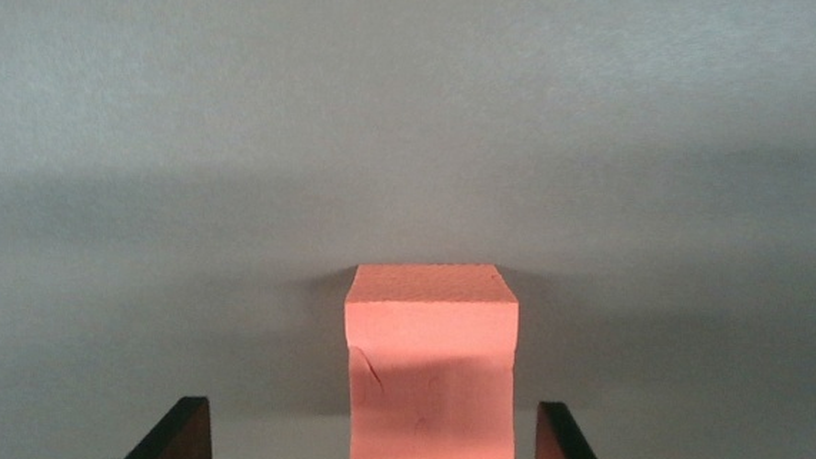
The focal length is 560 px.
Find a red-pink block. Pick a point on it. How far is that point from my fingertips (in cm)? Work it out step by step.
Where the fingertips would meet: pixel (374, 433), depth: about 16.4 cm
Red-pink block: pixel (430, 328), depth: about 18.7 cm
Forward = object depth - fingertip depth = 18.7 - 16.4 = 2.3 cm
Right of the fingertips: about 1.8 cm
Down from the fingertips: about -2.7 cm
Straight-line distance = sqrt(forward^2 + right^2 + down^2) = sqrt(2.3^2 + 1.8^2 + (-2.7)^2) = 4.0 cm
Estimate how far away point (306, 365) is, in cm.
24.8
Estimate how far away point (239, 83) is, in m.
0.228
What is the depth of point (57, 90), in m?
0.229
